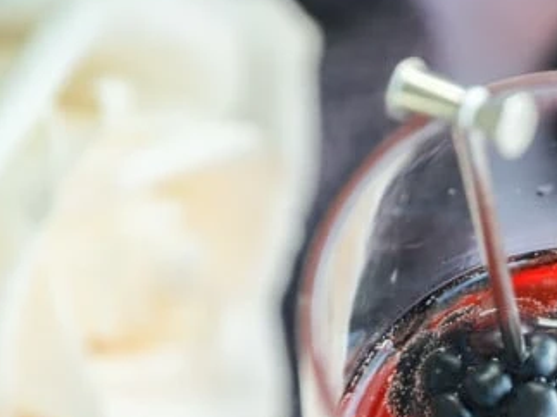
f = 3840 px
Tell me the distance from the camera to the point at (207, 19). (Unit: centimeters)
Answer:
Around 42.3 centimeters.
Which lies at a shorter distance from the camera: the metal cocktail pick or the point at (256, 107)?
Answer:
The metal cocktail pick.
In this picture, how far from the camera is the point at (50, 276)? (Unit: centimeters)
Answer:
Around 40.4 centimeters.
Camera distance of the point at (7, 390)? (Unit: centimeters)
Answer:
Around 40.0 centimeters.
